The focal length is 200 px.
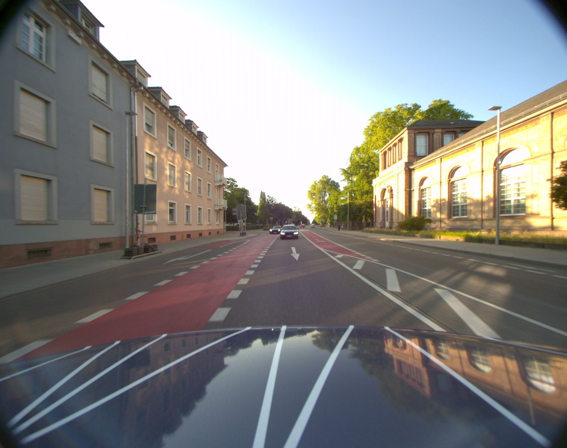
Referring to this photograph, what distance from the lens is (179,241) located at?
1899 cm

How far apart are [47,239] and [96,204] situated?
3012mm

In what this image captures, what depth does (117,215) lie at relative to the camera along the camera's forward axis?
12.2 m

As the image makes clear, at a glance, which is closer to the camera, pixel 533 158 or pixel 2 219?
pixel 2 219

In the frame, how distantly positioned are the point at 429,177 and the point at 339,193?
1250 inches

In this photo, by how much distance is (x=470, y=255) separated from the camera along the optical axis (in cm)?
1047

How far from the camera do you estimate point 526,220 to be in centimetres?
1588

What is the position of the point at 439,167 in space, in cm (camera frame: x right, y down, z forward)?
(1903, -721, 2448)

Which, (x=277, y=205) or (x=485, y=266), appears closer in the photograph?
(x=485, y=266)

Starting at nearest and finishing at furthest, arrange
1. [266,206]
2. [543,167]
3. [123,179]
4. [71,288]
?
1. [71,288]
2. [123,179]
3. [543,167]
4. [266,206]

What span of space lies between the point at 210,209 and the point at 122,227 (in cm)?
1398

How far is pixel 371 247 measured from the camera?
1367cm

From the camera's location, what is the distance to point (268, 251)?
1236 centimetres

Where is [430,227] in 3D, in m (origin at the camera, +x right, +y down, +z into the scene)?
(19.06, 0.14, 25.96)

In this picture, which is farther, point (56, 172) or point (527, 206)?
point (527, 206)

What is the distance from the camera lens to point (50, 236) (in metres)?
8.74

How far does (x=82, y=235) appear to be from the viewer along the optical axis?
1008 cm

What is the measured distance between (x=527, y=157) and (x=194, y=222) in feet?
99.7

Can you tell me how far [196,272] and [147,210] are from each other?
5.77 metres

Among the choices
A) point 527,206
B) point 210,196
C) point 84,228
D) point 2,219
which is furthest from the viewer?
point 210,196

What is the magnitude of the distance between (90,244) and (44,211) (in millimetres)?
2400

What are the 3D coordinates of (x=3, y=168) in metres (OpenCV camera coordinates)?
(-10.32, -2.10, 7.32)

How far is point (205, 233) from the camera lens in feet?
81.2
